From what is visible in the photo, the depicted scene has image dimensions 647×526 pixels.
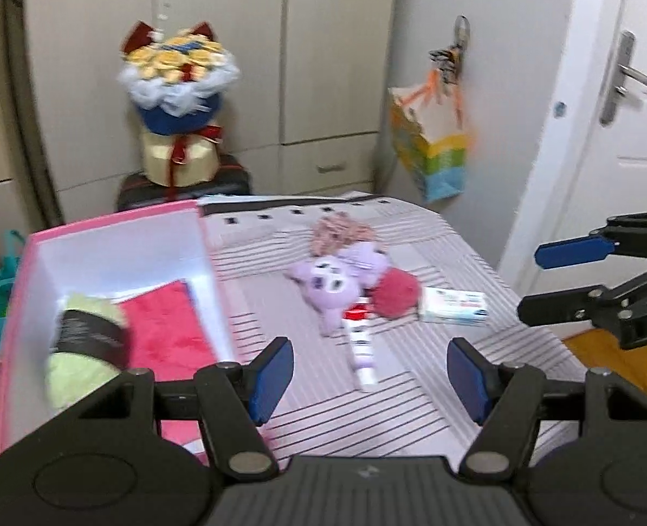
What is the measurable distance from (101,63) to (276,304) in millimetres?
820

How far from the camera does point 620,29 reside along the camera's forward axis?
1.795ft

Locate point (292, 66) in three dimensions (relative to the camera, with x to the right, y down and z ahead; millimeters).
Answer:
(-98, -552, 1048)

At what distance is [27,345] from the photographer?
0.963 ft

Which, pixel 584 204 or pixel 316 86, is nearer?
pixel 584 204

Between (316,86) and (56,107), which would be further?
(316,86)

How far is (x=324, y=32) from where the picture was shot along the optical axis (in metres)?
1.017

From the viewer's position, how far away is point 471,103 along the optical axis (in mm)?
865

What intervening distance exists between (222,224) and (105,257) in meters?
0.212

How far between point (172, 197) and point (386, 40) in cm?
78.4

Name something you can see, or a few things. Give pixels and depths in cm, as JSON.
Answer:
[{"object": "small white carton", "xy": [454, 306], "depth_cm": 46.0}, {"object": "red ball", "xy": [397, 295], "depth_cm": 45.3}]

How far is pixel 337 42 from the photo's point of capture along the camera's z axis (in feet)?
3.444

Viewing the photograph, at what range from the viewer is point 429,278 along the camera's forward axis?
525mm

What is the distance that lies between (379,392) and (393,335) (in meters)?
0.079

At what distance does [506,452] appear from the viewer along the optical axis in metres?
0.061

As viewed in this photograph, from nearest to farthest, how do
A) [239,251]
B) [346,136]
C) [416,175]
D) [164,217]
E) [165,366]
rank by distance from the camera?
1. [165,366]
2. [164,217]
3. [239,251]
4. [416,175]
5. [346,136]

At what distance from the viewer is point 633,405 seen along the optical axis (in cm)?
6.6

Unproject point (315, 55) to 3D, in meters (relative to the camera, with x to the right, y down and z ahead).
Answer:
(-0.035, -0.589, 1.050)
